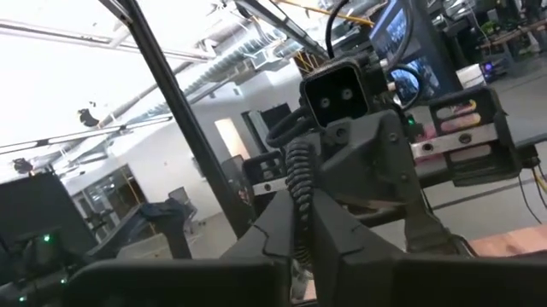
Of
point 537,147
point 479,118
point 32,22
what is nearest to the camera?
point 479,118

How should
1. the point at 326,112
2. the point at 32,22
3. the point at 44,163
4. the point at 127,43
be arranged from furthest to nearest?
the point at 44,163 > the point at 127,43 > the point at 32,22 > the point at 326,112

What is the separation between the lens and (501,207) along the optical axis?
211.0 centimetres

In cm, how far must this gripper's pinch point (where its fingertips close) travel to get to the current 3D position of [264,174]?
13.5

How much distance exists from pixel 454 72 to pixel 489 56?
682.8cm

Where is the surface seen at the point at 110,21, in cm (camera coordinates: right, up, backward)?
(-166.5, 140.4, -286.4)

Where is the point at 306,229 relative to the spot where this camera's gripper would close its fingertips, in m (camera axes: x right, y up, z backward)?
(0.002, -0.006, 0.017)

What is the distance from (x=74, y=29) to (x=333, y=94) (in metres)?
3.408

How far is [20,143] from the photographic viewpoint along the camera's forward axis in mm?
3919

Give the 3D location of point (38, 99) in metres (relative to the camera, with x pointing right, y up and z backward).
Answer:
(-2.907, 0.709, -3.430)

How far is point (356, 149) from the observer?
147 millimetres

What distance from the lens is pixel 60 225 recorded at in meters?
1.871

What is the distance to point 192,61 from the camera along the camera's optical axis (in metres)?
4.564

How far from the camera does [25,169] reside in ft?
13.529

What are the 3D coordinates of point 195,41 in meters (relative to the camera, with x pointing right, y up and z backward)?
(-1.156, 1.774, -4.263)

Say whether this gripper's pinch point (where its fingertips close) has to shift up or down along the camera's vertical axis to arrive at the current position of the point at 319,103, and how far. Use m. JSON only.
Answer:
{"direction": "up", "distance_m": 0.060}

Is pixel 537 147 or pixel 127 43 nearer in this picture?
pixel 537 147

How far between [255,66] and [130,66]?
2.506 m

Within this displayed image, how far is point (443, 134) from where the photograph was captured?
0.175m

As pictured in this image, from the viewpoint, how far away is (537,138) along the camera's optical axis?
709 millimetres

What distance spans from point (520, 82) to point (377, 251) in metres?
6.994

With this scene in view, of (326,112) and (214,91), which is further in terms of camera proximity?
(214,91)

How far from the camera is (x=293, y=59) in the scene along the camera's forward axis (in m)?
5.624

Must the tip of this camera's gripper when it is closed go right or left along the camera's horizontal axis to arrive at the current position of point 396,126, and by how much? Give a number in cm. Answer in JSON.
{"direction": "right", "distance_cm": 6.7}

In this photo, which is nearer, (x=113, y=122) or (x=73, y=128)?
(x=73, y=128)

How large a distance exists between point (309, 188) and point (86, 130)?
5.434 meters

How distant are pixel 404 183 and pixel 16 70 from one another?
3.899 metres
